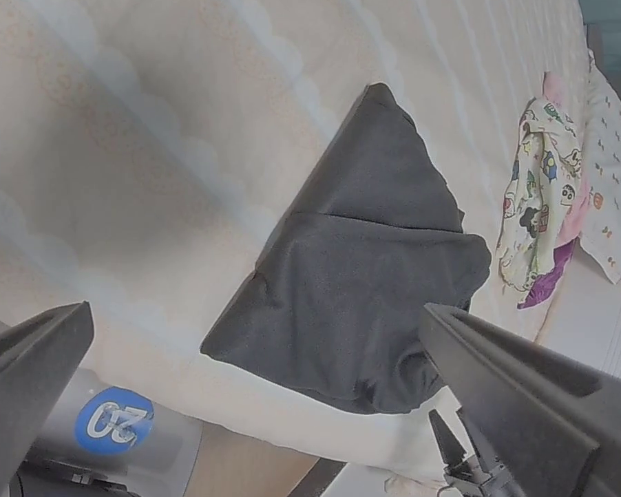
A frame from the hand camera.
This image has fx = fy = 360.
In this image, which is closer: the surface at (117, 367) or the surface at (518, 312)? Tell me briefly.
The surface at (117, 367), it seems.
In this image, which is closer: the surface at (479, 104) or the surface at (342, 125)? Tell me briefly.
The surface at (342, 125), it seems.
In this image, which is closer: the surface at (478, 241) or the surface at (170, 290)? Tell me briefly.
The surface at (170, 290), it seems.
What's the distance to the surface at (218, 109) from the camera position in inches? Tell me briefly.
About 6.4 inches.
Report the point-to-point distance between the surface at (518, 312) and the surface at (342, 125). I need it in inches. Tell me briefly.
About 31.3 inches.
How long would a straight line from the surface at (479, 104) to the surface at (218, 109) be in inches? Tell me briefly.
Close to 13.3 inches.
